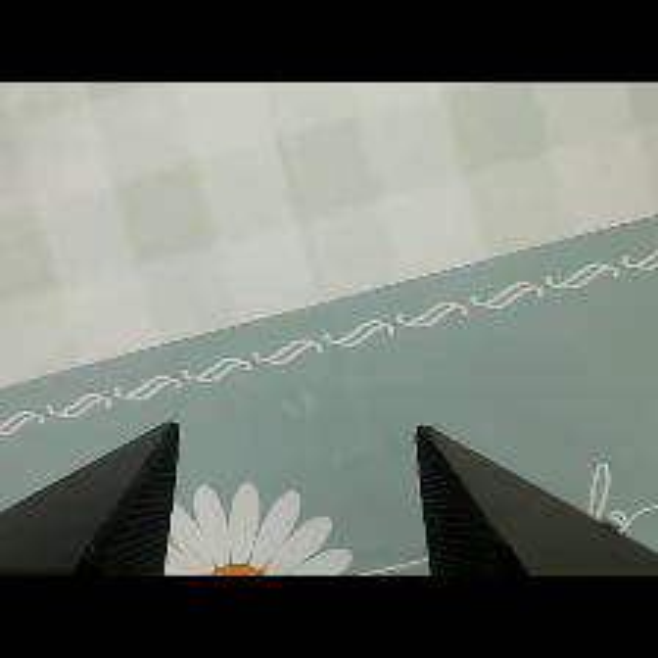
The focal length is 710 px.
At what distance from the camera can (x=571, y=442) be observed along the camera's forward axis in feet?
1.106

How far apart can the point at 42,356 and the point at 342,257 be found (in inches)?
6.08

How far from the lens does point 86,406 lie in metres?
0.347

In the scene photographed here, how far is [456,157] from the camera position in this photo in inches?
12.84

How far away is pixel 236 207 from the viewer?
1.095 feet

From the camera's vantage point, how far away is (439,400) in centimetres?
33.9

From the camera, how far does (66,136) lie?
33.3 cm

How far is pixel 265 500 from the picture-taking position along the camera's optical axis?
1.137 feet

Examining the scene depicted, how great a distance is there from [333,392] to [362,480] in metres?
0.046

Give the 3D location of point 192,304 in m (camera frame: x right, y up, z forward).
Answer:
(-0.055, 0.017, 0.340)

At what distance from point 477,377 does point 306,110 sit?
0.489 feet

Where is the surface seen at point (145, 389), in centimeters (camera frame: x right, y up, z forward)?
(-7.9, -2.4, 34.5)

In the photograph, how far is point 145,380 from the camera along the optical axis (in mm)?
345

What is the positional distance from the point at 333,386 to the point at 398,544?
0.084 m

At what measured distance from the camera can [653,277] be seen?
0.328 metres

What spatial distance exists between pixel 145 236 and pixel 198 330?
51 millimetres

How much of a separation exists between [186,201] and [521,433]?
0.194 metres

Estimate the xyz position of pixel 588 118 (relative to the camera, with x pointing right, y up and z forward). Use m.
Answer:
(0.129, 0.101, 0.321)
